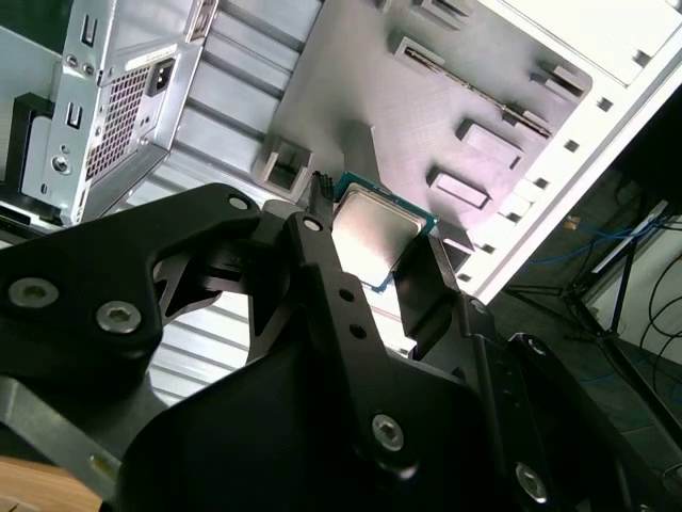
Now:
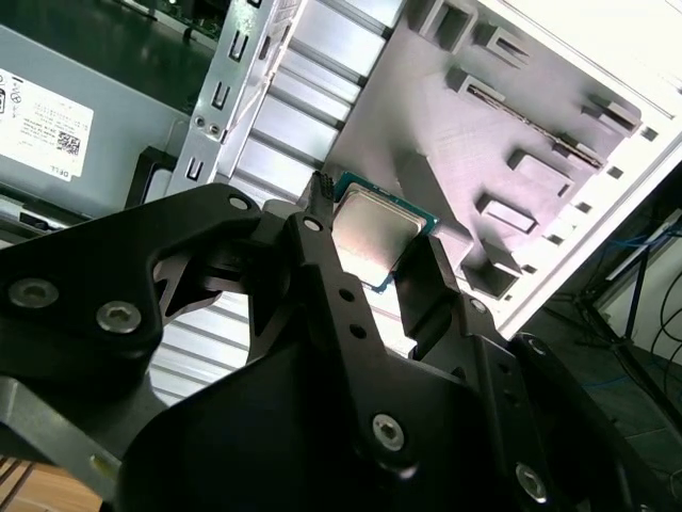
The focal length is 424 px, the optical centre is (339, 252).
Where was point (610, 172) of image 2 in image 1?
[566, 145]
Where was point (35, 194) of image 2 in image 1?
out of view
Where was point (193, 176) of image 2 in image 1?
[74, 123]
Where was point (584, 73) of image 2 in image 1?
[529, 35]
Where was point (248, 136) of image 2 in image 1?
[185, 105]
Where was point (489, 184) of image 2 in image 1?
[439, 156]
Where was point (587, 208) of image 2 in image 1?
[544, 184]
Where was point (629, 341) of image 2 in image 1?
[614, 335]
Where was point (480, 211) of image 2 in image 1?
[429, 185]
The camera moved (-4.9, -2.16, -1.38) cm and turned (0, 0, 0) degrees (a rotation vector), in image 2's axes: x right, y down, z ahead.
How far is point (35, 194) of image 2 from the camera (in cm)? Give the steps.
In image 1: out of view, so can't triangulate
Estimated depth ≈ 21.9 cm
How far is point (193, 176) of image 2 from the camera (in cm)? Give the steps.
In image 1: (74, 123)
Lens distortion: small
Corrected for the turn = (74, 123) rotated by (0, 0, 0) degrees = (74, 123)
Parallax in x = 74 - 193 = -119 px
Pixels from centre = 74 - 339 = -265 px
Depth = (focal length · move right - pixels from centre · move ahead) / parallax = (424 · (-4.9) - (-265) · (-1.38)) / (-119) = (-2077.6 - 365.7) / (-119) = -2443.3 / (-119) = 20.5 cm
